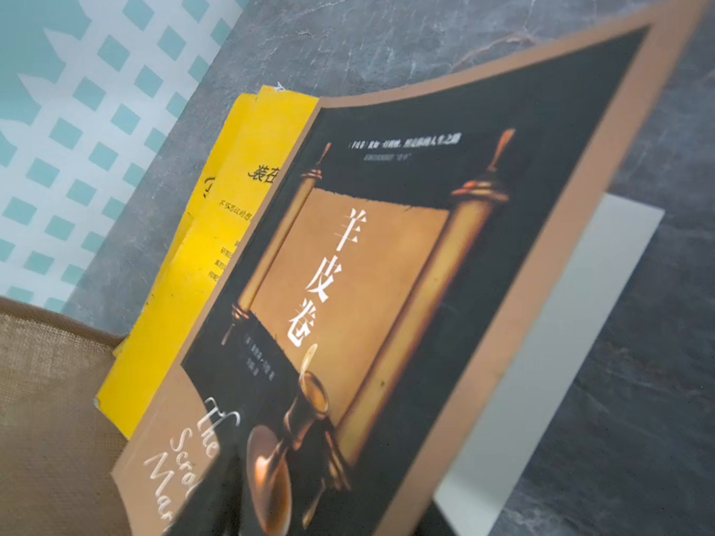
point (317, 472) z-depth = 0.09 m.
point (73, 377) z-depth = 0.21 m.
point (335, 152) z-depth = 0.16 m.
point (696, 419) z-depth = 0.12 m.
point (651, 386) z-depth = 0.12 m.
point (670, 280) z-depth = 0.13 m.
